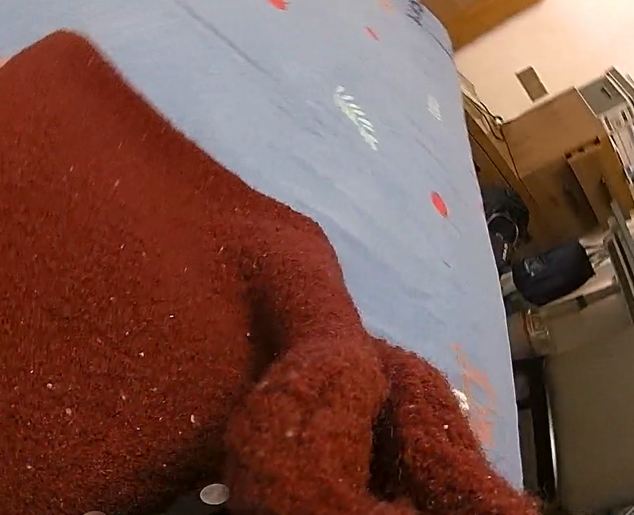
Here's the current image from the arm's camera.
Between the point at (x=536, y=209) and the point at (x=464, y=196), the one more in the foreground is the point at (x=464, y=196).
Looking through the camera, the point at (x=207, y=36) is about 38.3 cm away.
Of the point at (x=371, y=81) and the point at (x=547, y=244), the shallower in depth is the point at (x=371, y=81).
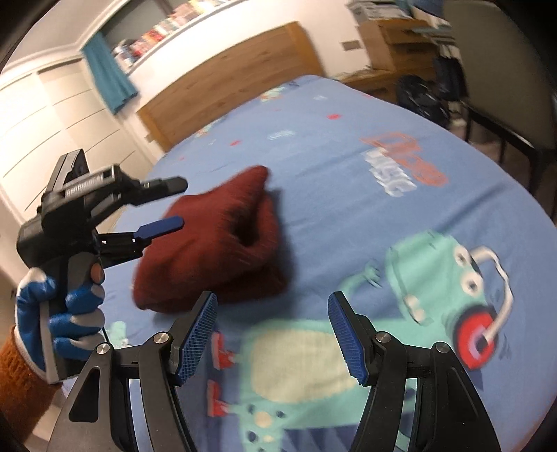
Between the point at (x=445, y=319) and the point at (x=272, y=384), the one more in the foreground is the point at (x=445, y=319).
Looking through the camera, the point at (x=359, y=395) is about 14.2 cm away.
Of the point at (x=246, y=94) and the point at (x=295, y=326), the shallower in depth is the point at (x=295, y=326).
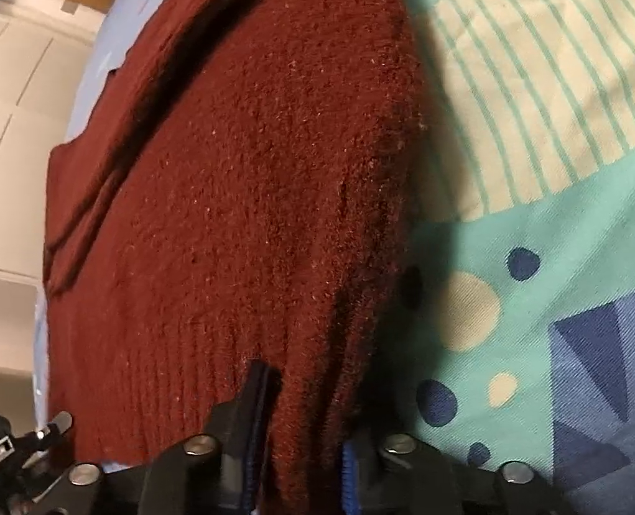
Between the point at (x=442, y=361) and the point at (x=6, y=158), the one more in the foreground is the point at (x=442, y=361).
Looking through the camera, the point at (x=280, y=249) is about 12.4 cm away.
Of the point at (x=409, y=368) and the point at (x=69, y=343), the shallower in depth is the point at (x=409, y=368).
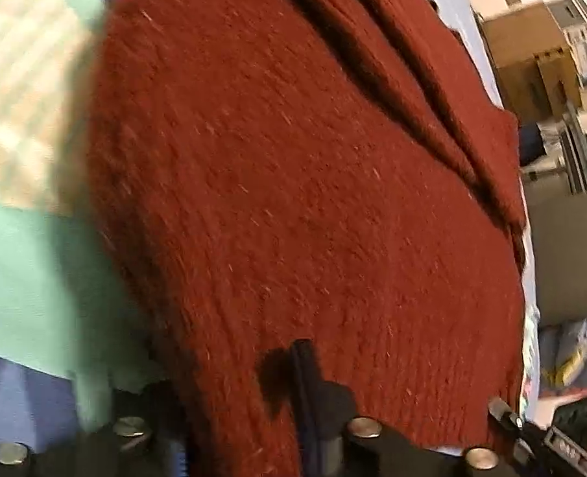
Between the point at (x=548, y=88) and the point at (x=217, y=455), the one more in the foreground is the point at (x=217, y=455).
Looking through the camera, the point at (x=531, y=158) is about 171.4 cm away.
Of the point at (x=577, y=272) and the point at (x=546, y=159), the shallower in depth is the point at (x=577, y=272).
